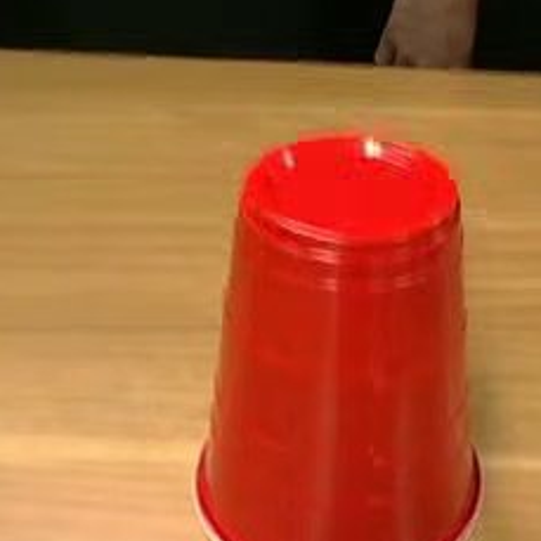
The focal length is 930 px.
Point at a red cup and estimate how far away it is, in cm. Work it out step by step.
Pixel: (339, 483)
Opposite edges: (218, 367), (464, 367)
Size in the image = 464 - 218 = 246 px
True size ≈ 7.1 cm
Distance from the camera = focal length × true size / size in the image = 930 × 7.1 / 246 = 26.8 cm
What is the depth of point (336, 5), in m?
0.746
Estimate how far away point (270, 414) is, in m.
0.254
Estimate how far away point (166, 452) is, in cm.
31.5
